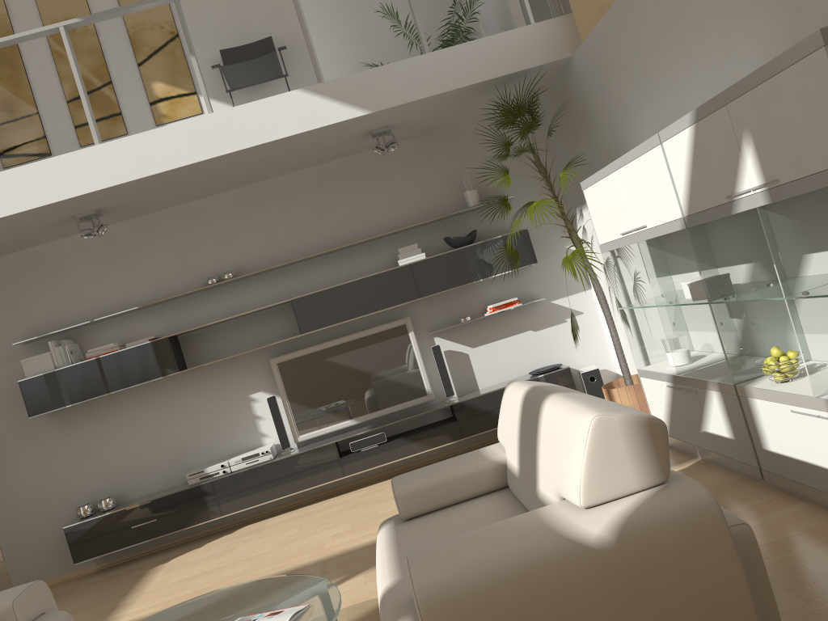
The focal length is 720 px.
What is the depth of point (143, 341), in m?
5.817
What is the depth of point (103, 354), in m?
5.785
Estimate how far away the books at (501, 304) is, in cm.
607.0
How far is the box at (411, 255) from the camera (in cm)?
601.5
